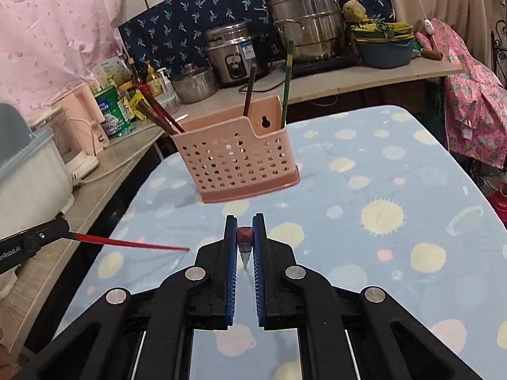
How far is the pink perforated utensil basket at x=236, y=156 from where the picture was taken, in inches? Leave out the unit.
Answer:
16.3
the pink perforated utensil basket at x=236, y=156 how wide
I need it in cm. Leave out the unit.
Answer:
18.0
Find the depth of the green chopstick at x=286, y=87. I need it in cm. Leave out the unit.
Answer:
35.4
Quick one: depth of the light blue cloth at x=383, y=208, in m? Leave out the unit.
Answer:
0.320
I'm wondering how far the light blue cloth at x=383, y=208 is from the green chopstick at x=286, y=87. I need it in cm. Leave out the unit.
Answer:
22.1
